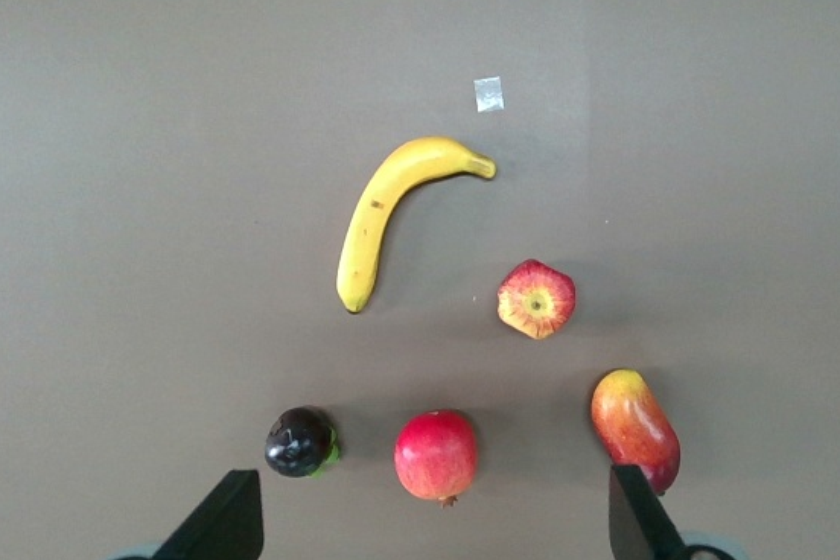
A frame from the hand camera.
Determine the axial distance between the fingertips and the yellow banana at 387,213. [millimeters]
369 mm.
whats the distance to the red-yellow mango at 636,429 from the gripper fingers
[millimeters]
397 mm.
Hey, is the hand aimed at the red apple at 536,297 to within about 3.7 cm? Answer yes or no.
No.
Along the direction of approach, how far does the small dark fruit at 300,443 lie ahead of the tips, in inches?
14.1 in.
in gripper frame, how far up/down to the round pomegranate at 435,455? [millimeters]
142 mm down.
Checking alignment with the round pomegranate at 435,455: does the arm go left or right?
Left.
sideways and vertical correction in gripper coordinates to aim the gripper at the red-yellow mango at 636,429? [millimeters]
151 mm right, 121 mm down.
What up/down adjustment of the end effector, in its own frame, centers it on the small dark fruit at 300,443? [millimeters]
138 mm down.
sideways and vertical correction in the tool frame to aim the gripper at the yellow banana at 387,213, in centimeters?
7.0 cm left, 6.9 cm up.
